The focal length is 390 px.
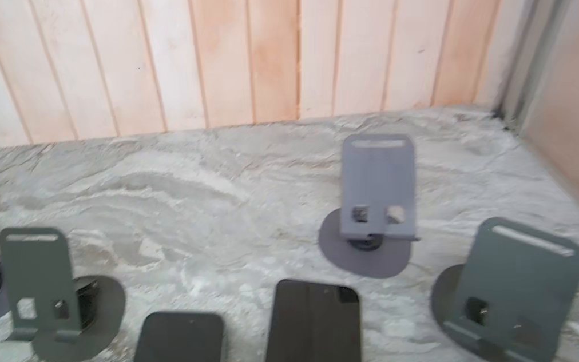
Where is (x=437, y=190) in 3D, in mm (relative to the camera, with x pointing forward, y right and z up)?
(446, 151, -8)

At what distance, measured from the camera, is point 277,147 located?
0.511 m

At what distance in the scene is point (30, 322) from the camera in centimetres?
26.7

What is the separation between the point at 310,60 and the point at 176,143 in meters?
0.214

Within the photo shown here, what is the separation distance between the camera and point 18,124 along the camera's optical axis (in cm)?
53.0

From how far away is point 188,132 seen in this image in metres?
0.540

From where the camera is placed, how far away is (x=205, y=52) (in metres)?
0.513

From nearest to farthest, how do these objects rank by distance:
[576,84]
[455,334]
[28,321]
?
1. [28,321]
2. [455,334]
3. [576,84]

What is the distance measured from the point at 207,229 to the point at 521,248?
0.859 feet

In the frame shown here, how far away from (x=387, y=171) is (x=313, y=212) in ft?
0.343

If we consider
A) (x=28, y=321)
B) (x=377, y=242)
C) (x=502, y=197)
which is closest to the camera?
(x=28, y=321)

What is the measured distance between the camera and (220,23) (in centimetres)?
49.6

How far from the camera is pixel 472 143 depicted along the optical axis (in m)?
0.509

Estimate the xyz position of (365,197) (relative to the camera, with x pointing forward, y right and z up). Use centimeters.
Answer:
(34.0, 6.0, -1.2)

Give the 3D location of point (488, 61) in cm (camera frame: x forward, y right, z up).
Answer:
(57.1, 25.7, 15.1)

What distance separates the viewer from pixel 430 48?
0.552 meters

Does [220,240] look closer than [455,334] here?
No

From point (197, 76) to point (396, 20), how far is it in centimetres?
27.0

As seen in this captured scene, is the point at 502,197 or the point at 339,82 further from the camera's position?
the point at 339,82

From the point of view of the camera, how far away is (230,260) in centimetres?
37.1

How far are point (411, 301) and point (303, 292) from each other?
0.288 feet

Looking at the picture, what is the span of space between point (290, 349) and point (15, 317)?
0.699 ft

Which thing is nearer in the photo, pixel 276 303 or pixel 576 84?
pixel 276 303
